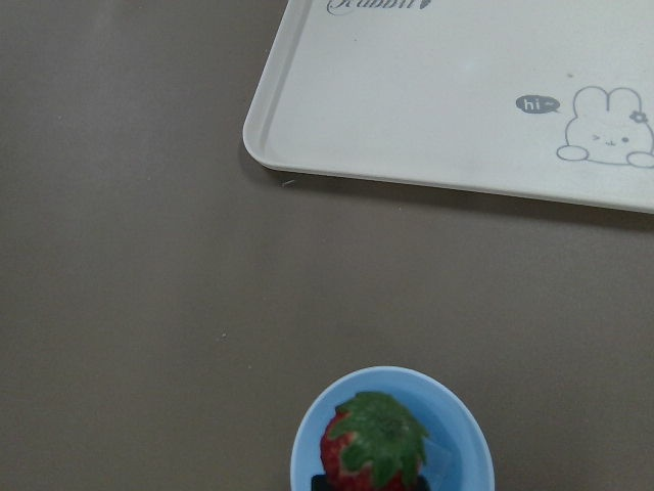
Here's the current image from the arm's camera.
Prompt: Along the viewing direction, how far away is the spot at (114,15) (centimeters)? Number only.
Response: 44.7

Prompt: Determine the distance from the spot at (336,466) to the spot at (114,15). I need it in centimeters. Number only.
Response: 46.3

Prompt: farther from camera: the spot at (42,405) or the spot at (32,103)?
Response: spot at (32,103)

